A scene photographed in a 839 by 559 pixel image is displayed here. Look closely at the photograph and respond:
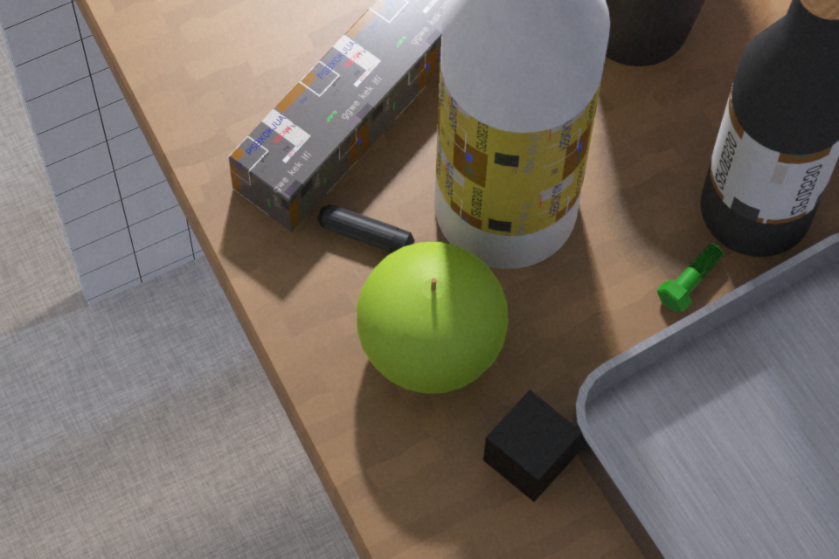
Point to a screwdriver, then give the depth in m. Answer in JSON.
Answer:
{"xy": [364, 228], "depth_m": 1.140}

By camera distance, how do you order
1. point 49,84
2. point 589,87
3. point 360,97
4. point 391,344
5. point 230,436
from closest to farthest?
point 589,87, point 391,344, point 360,97, point 49,84, point 230,436

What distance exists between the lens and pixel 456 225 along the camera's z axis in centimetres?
112.6

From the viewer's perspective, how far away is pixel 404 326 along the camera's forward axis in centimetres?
106.2

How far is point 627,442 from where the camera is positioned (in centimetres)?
110.4

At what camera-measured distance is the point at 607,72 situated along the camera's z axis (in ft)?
3.93

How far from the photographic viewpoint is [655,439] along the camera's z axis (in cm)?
110.5

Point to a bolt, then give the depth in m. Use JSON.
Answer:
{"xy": [689, 279], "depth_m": 1.132}

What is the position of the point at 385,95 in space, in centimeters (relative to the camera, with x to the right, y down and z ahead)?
(-1.8, -9.6, 114.6)

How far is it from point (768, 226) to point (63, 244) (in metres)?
1.19

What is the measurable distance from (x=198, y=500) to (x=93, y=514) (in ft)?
0.33

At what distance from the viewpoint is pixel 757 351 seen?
1.13 m

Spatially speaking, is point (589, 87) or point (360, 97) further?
point (360, 97)

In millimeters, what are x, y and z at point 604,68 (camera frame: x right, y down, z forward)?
(101, -115, 1197)

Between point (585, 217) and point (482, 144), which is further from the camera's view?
point (585, 217)

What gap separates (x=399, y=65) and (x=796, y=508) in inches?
12.08

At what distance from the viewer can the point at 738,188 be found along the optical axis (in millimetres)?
1096

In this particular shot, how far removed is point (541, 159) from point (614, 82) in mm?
172

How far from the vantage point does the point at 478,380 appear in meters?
1.12
